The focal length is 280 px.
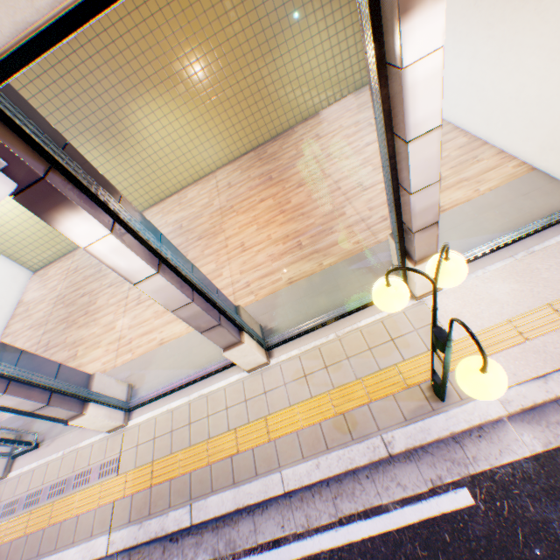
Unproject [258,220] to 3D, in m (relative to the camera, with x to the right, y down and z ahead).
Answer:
(-0.54, -1.51, 7.06)

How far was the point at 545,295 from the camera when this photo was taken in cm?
360

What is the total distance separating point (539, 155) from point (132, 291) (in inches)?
352

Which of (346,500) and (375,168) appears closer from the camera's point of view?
(346,500)

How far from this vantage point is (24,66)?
1681 mm

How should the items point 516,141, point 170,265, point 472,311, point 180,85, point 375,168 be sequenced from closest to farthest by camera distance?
1. point 170,265
2. point 472,311
3. point 516,141
4. point 375,168
5. point 180,85

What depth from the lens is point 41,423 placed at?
5.95m

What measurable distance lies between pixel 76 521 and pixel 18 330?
7016mm

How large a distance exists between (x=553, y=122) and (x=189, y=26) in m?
7.95

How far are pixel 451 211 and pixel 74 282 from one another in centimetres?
1065

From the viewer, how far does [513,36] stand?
4.07 meters

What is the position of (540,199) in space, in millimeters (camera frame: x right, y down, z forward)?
(4075, -1267, 4383)

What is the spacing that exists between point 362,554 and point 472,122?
7.26 meters

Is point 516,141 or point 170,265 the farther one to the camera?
point 516,141

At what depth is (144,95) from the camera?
7734mm

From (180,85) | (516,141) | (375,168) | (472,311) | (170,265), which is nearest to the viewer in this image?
(170,265)

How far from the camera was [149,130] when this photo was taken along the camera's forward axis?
27.4ft

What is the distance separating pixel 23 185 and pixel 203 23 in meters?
7.61

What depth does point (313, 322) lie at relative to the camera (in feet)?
15.2

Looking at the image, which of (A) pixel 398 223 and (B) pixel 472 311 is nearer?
(A) pixel 398 223

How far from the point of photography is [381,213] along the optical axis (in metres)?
5.54

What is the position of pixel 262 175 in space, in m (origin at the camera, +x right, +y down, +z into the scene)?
(-0.53, -3.09, 8.28)

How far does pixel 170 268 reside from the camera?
302 centimetres
